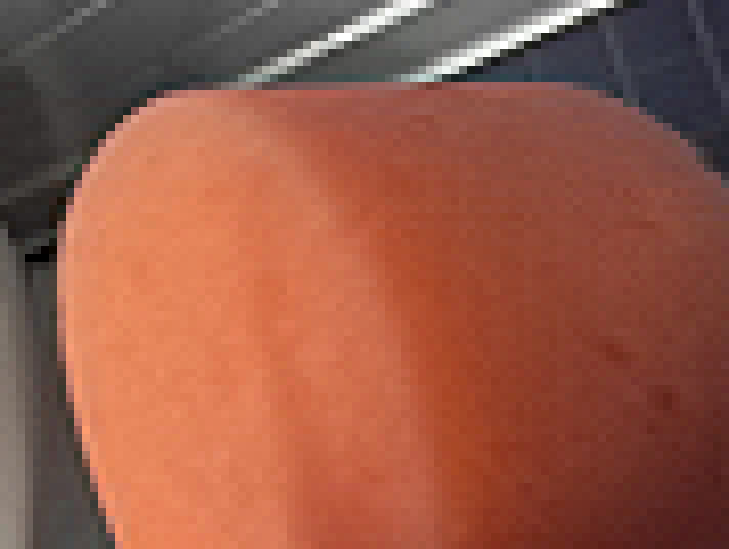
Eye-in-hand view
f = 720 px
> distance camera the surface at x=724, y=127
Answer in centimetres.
From the lens, the surface at x=724, y=127 is about 49.5 cm away.
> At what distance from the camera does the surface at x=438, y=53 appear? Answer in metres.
Relative to the camera, the surface at x=438, y=53 sits at a depth of 0.528 m.
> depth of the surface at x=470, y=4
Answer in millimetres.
The range from the camera to the surface at x=470, y=4 is 473 mm.
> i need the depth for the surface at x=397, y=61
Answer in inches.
Relative to the camera, the surface at x=397, y=61 sits at a depth of 20.6 in.
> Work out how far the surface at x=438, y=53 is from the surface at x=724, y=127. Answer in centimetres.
The surface at x=438, y=53 and the surface at x=724, y=127 sit about 19.3 cm from each other.
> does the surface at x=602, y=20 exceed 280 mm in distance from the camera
Yep.
